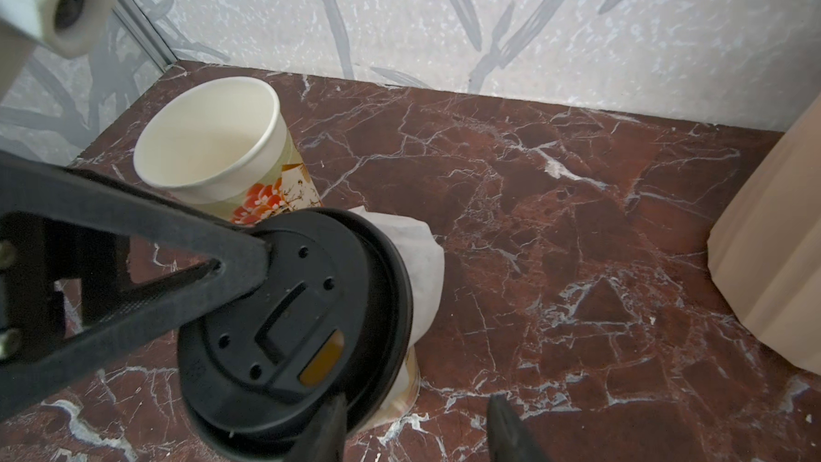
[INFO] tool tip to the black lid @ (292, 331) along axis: 1.7cm
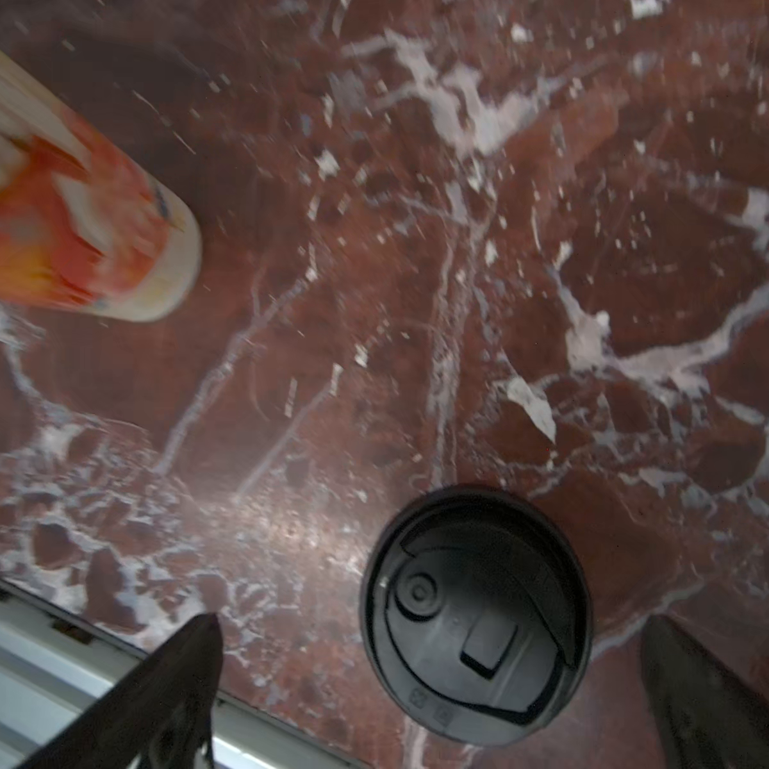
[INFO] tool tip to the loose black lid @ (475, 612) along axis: 4.3cm
